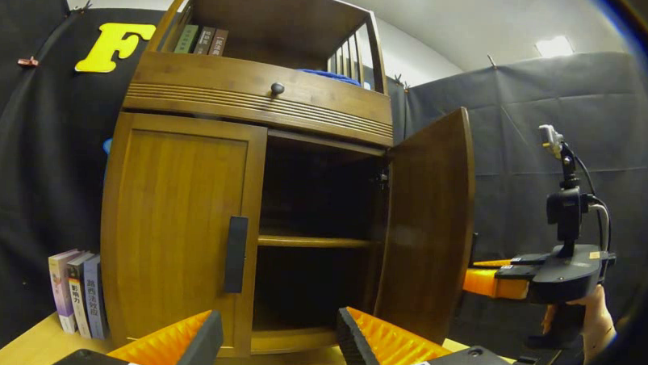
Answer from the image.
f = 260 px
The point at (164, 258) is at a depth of 0.363 metres.
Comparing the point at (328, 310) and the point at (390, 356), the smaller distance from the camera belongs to the point at (390, 356).
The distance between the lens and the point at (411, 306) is 0.403 metres.
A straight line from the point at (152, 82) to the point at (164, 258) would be 0.370 metres long.
